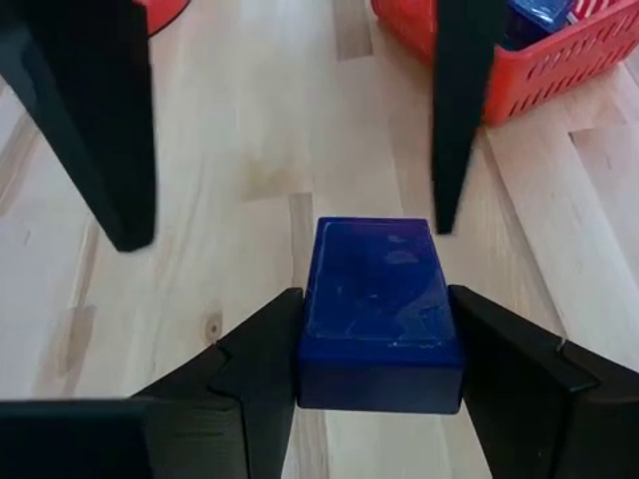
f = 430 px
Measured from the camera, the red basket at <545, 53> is 177 millimetres away.
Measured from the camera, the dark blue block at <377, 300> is 98 millimetres away.
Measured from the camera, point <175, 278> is 214 millimetres away.
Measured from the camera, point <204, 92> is 278 millimetres away.
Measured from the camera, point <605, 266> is 175 millimetres away.
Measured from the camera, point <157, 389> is 63 millimetres away.
